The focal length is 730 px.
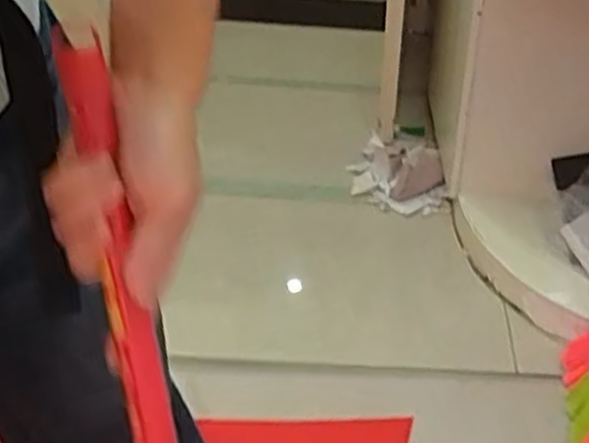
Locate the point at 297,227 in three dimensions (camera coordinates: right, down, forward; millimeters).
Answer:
(12, 11, 1772)

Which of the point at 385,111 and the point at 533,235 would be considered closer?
the point at 533,235

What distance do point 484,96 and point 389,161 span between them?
1.155ft

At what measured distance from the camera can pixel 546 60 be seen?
57.61 inches

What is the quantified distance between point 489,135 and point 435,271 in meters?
0.319

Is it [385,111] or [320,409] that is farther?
[385,111]

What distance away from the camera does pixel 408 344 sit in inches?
59.31

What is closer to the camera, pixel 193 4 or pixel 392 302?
pixel 193 4

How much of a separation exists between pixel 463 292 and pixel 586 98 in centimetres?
48.3

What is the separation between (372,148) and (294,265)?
0.347 m

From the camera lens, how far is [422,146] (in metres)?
1.860

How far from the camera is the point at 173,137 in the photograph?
39.2cm

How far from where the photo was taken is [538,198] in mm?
1458

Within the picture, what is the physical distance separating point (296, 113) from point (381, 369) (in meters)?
0.731

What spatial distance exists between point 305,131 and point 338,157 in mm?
117

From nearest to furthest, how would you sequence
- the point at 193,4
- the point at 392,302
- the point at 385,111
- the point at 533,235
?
1. the point at 193,4
2. the point at 533,235
3. the point at 392,302
4. the point at 385,111

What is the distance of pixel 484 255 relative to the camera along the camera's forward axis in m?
1.474

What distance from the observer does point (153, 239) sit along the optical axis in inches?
15.40

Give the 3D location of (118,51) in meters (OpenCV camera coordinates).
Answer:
(-0.094, -0.092, 0.406)

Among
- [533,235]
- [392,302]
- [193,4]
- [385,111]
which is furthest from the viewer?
[385,111]

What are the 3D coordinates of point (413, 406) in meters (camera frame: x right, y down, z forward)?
(0.226, 0.341, 1.385)

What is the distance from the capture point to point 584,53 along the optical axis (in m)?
1.440

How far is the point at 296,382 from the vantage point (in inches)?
59.00
